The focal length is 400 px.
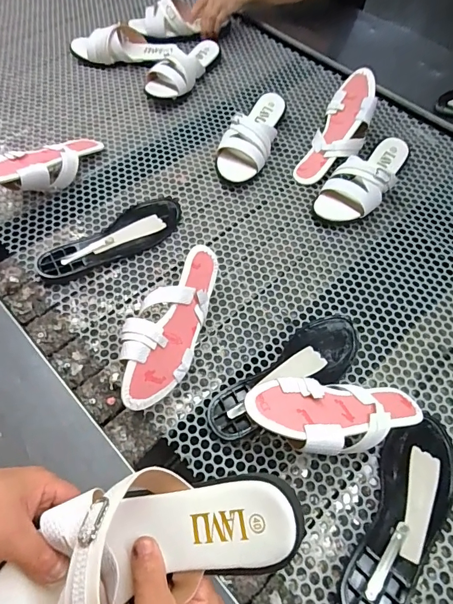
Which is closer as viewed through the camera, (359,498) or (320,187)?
(359,498)

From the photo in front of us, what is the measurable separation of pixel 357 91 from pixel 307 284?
392 mm

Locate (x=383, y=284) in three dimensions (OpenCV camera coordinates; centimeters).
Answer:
(25.4, -2.8, 64.0)

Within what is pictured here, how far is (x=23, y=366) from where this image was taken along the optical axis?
20.71 inches

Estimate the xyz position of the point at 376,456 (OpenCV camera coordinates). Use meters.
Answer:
(0.193, 0.198, 0.510)

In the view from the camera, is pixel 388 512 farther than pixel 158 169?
No

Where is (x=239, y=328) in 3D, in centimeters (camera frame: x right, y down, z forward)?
(2.0, 4.1, 59.9)

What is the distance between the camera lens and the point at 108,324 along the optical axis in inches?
23.31

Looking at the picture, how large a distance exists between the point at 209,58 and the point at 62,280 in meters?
0.633

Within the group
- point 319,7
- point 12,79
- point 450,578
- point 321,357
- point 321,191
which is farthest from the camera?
point 319,7

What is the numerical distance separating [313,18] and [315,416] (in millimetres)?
1076

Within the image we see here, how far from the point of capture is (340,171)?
69.6cm

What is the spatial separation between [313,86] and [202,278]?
59.8cm

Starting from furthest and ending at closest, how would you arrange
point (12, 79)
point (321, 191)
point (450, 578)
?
1. point (12, 79)
2. point (321, 191)
3. point (450, 578)

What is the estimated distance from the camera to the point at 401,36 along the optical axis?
0.951m

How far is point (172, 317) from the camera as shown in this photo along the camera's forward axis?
527 millimetres

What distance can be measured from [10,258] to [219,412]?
41.9 centimetres

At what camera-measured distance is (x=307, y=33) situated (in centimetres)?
110.5

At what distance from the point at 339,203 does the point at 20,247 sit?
1.789ft

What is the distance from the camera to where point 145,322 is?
1.656 feet

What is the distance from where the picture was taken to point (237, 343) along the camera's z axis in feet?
1.927

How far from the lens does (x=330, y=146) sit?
2.417ft

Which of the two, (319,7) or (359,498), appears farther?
(319,7)
